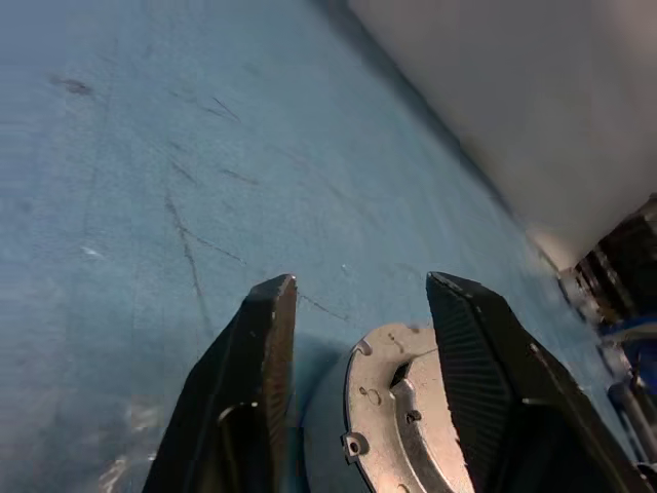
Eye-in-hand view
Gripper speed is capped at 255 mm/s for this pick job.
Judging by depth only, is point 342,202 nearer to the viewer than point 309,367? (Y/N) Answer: N
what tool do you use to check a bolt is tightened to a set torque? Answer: A torque wrench
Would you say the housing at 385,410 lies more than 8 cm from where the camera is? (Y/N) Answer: Y
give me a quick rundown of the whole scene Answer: Two black gripper fingers reach in from the bottom, with a round part with a silvery metal top near them. The surface is blue and scuffed with dark scratches. A plain pale grey object fills the upper right, and there's a dark jumble of items along the right edge.
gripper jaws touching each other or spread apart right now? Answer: Spread apart
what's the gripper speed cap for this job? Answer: The gripper speed is capped at 255 mm/s.
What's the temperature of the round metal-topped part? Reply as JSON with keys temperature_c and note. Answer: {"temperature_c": null, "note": "can't tell temperature from a photo"}
